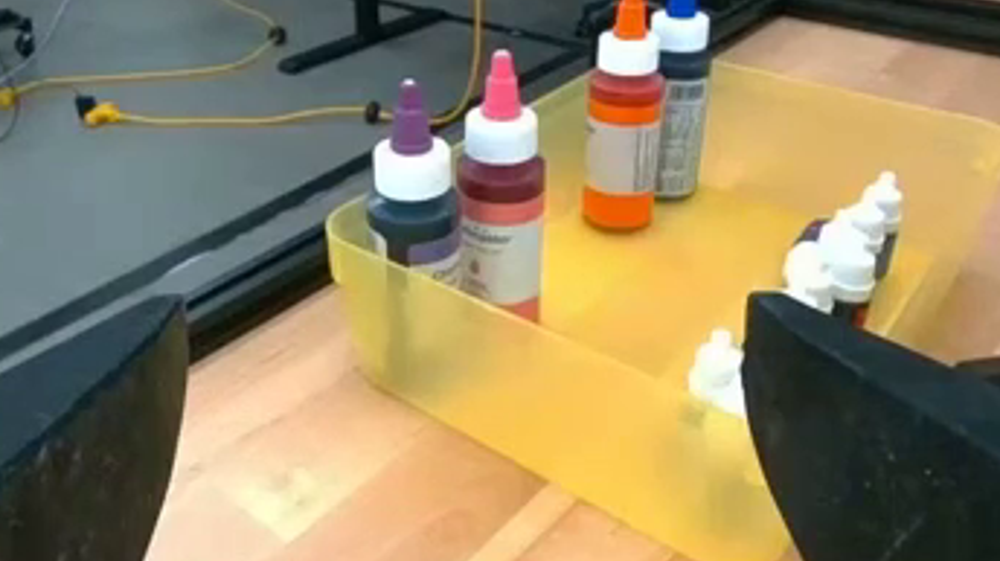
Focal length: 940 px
Measured against the claw, the yellow tray at pixel x=609, y=446 lies right.
The axial distance from the jaws to the yellow tray at pixel x=609, y=446 is 15.6cm.
Judging by the wrist camera, the tool tip reaches alignment with the yellow tray at pixel x=609, y=446 by moving down.
